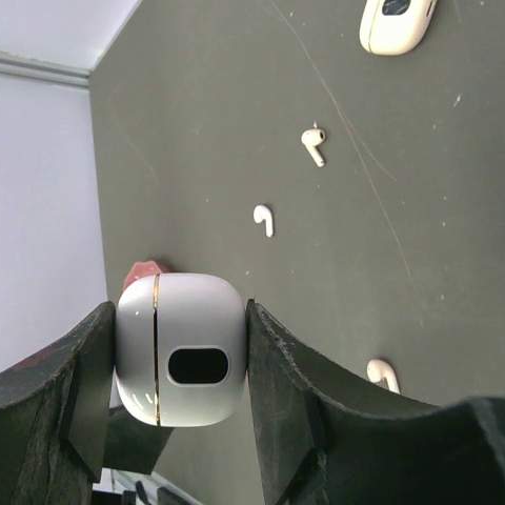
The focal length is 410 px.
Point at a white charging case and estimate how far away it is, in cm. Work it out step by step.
Position in the image: (181, 344)
Endpoints: (180, 274), (180, 426)
Span in the image = 426 − 274 = 152 px
True span ≈ 5.2 cm
Distance = focal length × true span / span in the image = 410 × 5.2 / 152 = 14.0 cm
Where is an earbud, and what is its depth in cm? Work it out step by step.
Position in the image: (312, 137)
Endpoints: (312, 158), (313, 128)
Span in the image = √((313 − 312)² + (158 − 128)²) = 30 px
True span ≈ 2.4 cm
Distance = focal length × true span / span in the image = 410 × 2.4 / 30 = 32.8 cm
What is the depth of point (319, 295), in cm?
35.5
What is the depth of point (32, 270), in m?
0.75
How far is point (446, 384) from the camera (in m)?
0.27
